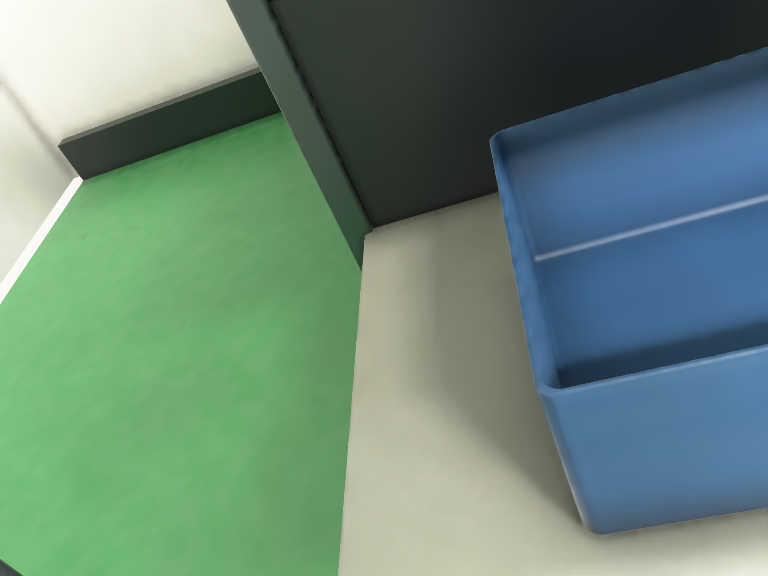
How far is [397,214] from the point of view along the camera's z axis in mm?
664

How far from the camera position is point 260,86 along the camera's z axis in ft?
6.076

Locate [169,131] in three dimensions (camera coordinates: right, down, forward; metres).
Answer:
(-0.594, -0.433, 1.943)

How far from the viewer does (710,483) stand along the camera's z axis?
0.336 metres

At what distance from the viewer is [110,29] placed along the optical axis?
5.922ft

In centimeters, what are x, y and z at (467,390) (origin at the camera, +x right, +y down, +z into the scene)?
(5.7, 7.0, 48.0)

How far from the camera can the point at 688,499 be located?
0.345m

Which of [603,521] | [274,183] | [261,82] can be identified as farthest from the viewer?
[261,82]

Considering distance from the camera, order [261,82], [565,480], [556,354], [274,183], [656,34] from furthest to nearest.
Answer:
[261,82], [274,183], [656,34], [556,354], [565,480]

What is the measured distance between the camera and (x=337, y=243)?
1.307 meters

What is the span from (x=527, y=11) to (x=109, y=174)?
1.728 m

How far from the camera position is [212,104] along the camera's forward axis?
1.888 metres

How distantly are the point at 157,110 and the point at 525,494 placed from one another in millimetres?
1757

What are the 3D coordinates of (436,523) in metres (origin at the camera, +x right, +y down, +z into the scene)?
(0.031, 0.138, 0.412)

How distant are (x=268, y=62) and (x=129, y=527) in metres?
0.695

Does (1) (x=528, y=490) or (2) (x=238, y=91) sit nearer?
(1) (x=528, y=490)

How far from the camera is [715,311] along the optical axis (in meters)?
0.448

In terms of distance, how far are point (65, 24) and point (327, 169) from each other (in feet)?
4.963

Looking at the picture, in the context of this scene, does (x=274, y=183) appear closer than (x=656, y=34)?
No

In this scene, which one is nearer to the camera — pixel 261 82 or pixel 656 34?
pixel 656 34

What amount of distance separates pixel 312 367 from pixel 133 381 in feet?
1.166

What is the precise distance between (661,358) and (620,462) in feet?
0.429

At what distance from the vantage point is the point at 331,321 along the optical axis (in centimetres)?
114.0
